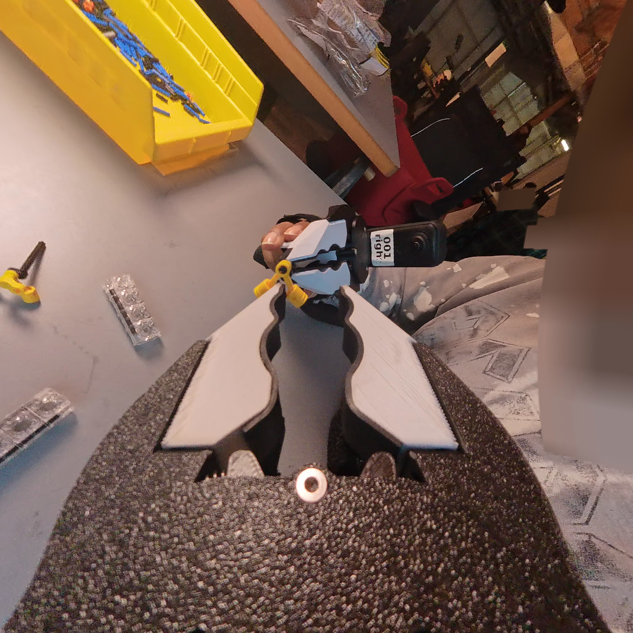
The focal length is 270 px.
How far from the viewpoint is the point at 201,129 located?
1.144 feet

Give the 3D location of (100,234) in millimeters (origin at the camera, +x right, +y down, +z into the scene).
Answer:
(-220, -84, 270)

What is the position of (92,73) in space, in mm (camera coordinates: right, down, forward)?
(-226, -245, 268)

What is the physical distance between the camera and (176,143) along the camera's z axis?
0.320m

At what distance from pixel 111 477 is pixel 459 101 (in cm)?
166.3

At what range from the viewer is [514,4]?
3.998 meters

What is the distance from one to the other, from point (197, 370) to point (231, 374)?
11 mm

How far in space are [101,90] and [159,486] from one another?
1.308ft

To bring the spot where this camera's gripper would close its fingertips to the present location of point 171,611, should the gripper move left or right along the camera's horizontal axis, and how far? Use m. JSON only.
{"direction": "left", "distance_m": 0.021}

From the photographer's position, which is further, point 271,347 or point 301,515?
point 271,347

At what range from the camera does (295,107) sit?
552 millimetres

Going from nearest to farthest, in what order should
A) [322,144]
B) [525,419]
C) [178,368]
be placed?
[178,368]
[525,419]
[322,144]

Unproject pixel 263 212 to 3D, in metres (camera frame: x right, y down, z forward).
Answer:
(-0.089, -0.175, 0.449)

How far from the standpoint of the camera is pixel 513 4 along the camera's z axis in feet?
13.154

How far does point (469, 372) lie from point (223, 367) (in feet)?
1.011

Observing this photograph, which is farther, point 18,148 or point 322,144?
point 322,144

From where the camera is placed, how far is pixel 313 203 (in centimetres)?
56.7

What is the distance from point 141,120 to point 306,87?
373 mm

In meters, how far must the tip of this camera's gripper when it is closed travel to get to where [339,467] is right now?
0.265

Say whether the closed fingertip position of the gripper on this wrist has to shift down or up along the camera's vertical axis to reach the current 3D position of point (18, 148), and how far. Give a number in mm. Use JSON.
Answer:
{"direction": "up", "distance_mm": 146}

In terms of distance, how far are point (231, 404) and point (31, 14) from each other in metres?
0.440

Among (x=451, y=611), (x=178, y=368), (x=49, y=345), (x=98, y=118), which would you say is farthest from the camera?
(x=98, y=118)

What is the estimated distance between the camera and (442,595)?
39 mm

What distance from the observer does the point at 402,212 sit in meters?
1.080

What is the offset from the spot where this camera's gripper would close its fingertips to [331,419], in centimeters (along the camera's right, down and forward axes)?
(2.1, 15.6, 21.2)

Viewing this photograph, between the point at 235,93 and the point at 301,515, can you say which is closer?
the point at 301,515

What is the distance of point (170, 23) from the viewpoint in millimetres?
387
